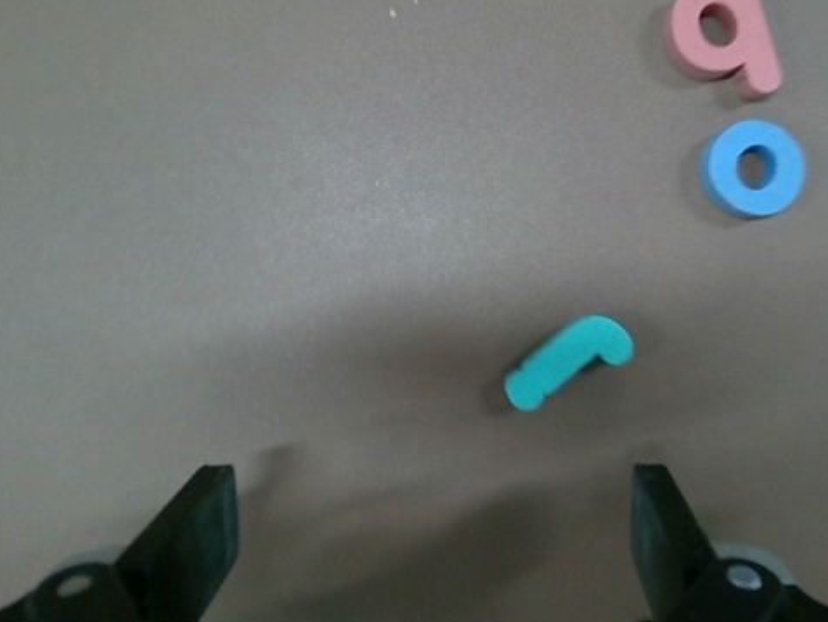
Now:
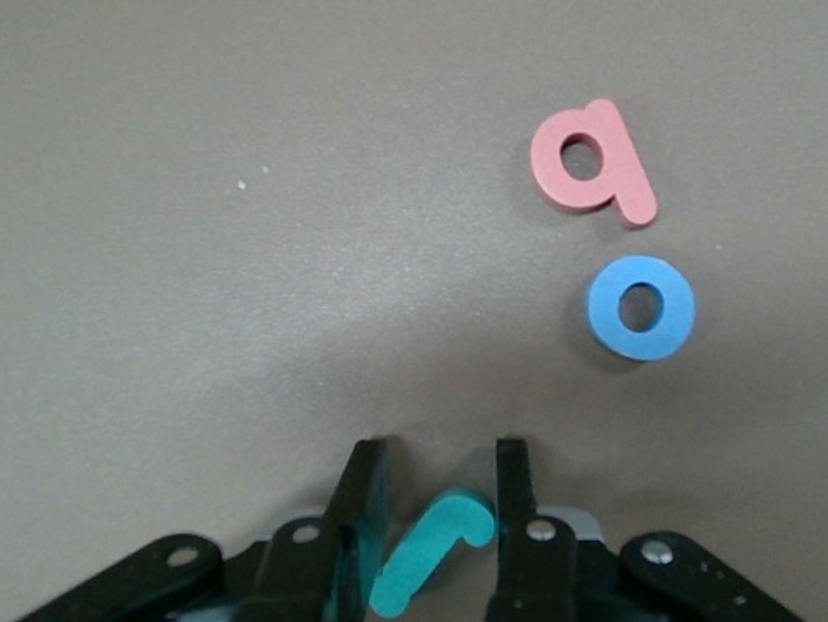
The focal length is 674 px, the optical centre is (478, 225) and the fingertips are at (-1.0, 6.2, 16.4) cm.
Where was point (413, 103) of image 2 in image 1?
out of view
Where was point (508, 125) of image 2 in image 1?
out of view
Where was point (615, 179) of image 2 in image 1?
[747, 49]
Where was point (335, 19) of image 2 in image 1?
out of view
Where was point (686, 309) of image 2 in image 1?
[797, 172]
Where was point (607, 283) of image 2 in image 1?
[726, 144]
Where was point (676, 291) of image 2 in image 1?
[789, 156]
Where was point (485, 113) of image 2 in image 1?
out of view
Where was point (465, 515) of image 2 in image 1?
[602, 334]
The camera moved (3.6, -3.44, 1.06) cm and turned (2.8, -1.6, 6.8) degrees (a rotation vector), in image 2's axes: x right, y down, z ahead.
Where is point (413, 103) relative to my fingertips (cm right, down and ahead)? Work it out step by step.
Match in image 1: out of view, so can't triangulate
Depth ≈ 17.4 cm
Right of the camera = (x − centre x) × depth / focal length = (413 − 478) × 17.4 / 674 = -1.7 cm
Down from the camera = (y − centre y) × depth / focal length = (103 − 225) × 17.4 / 674 = -3.1 cm
Offset = (right, down, depth) − fingertips = (-1.7, -3.1, 17.4) − (-1.0, 6.2, 16.4) = (-0.7, -9.3, 1.0) cm
Would closing now pinch that exact spot? no
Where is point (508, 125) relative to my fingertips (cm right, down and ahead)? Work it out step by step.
Match in image 1: out of view, so can't triangulate
Depth ≈ 17.3 cm
Right of the camera = (x − centre x) × depth / focal length = (508 − 478) × 17.3 / 674 = 0.8 cm
Down from the camera = (y − centre y) × depth / focal length = (125 − 225) × 17.3 / 674 = -2.6 cm
Offset = (right, down, depth) − fingertips = (0.8, -2.6, 17.3) − (-1.0, 6.2, 16.4) = (1.8, -8.8, 0.9) cm
Would closing now pinch that exact spot? no
